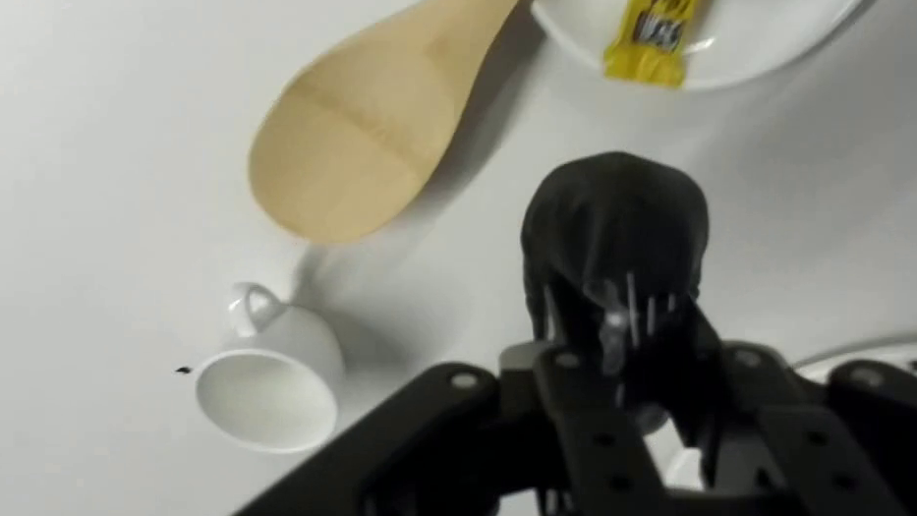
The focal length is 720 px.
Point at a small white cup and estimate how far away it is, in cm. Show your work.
Position in the image: (269, 383)
Edge pixels: (247, 446), (305, 309)
Span in pixels = √((305 - 247)² + (446 - 309)²) = 149 px
True span ≈ 6.6 cm
Distance from the camera = focal length × true span / span in pixels = 720 × 6.6 / 149 = 31.9 cm
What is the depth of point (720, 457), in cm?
12.6
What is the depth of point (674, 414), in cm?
15.0
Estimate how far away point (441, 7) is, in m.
0.23
